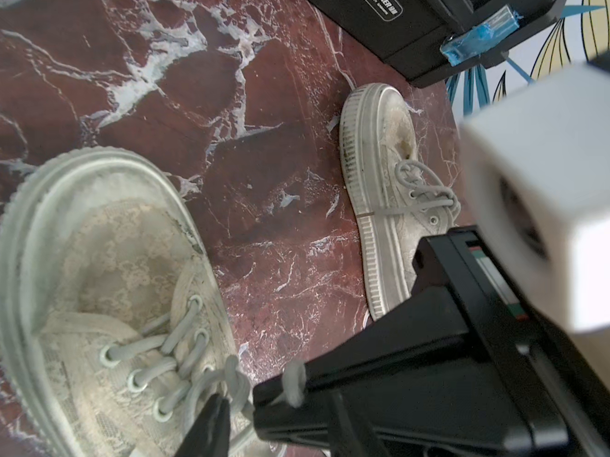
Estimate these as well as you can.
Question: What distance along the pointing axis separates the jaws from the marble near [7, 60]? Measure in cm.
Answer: ~12.0 centimetres

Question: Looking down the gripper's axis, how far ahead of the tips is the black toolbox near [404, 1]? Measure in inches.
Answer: ~12.8 inches

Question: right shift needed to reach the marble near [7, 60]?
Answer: no

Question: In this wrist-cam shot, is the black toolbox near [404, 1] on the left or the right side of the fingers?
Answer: right

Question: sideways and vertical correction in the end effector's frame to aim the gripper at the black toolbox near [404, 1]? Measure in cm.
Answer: 13.1 centimetres right; 14.1 centimetres up

